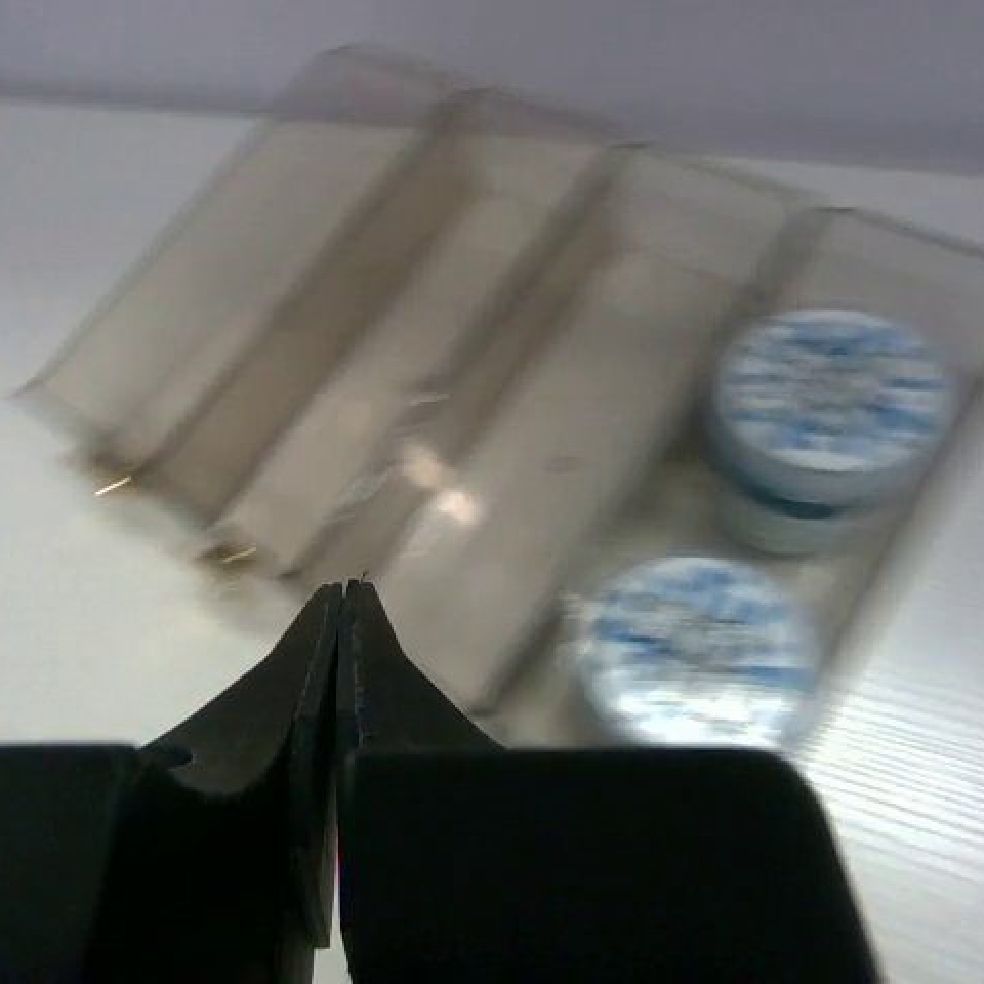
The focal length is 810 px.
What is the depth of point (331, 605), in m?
0.130
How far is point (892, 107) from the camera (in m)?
0.346
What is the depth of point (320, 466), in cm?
36.3
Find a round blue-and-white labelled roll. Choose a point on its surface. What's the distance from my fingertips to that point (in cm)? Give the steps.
Where the fingertips would meet: at (346, 602), depth ≈ 14.9 cm
Round blue-and-white labelled roll: at (833, 398), depth ≈ 24.3 cm
Ahead = object depth - fingertip depth = 24.3 - 14.9 = 9.4 cm
Right of the fingertips ≈ 14.4 cm
Down from the fingertips ≈ -4.9 cm
Total distance = sqrt(ahead^2 + right^2 + down^2) = sqrt(9.4^2 + 14.4^2 + (-4.9)^2) = 17.9 cm
